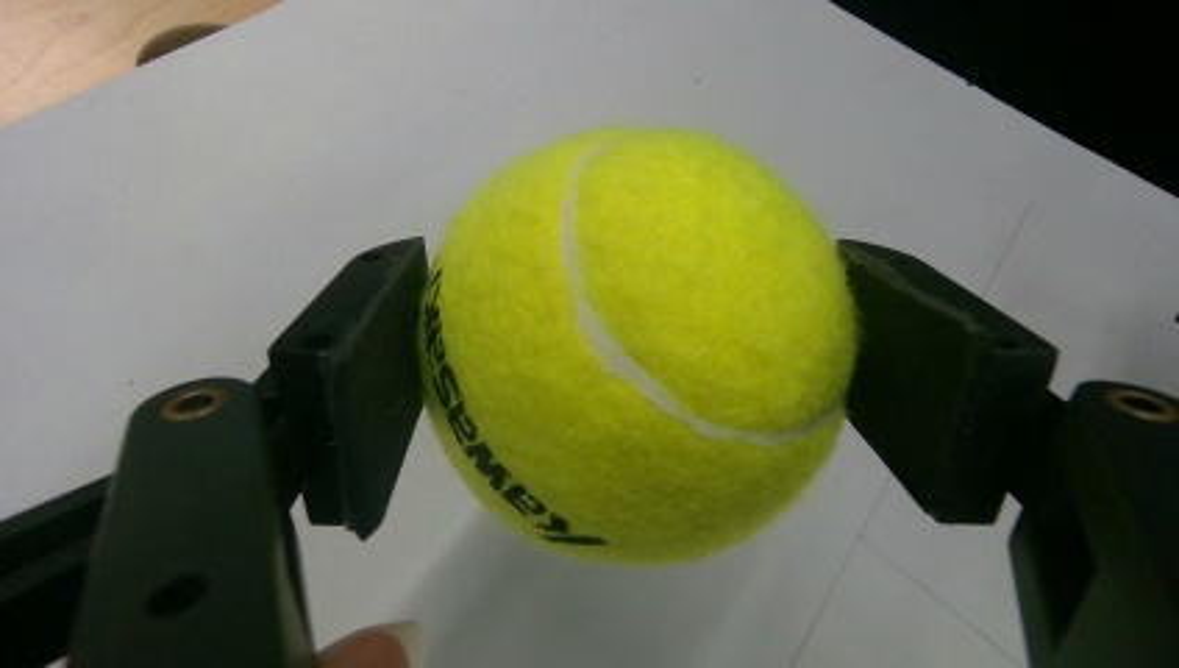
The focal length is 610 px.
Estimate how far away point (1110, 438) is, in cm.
6.6
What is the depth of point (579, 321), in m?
0.08
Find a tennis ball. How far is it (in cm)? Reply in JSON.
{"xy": [635, 340], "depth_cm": 7.7}
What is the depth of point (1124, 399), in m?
0.07
